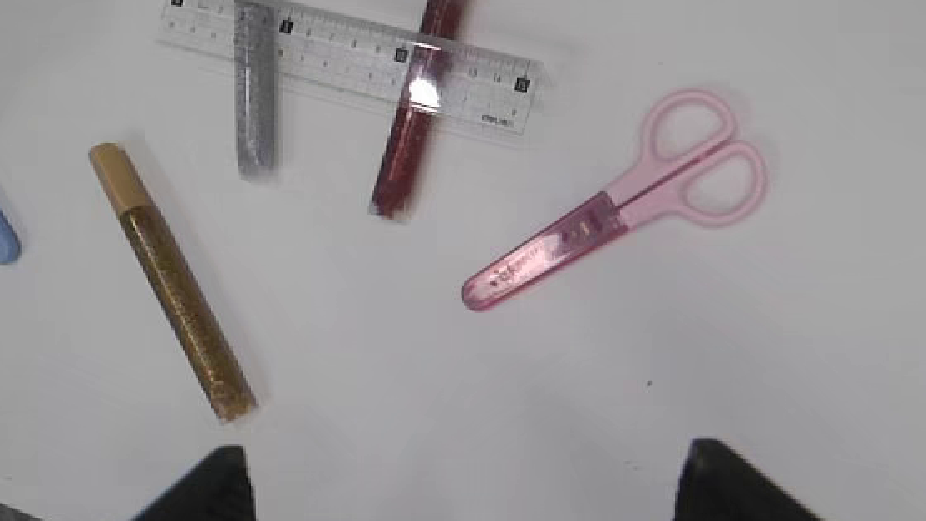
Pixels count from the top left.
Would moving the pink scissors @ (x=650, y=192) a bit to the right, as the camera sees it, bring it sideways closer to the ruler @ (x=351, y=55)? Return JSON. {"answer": "no"}
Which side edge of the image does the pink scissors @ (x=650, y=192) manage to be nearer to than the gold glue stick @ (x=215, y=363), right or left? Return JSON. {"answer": "right"}
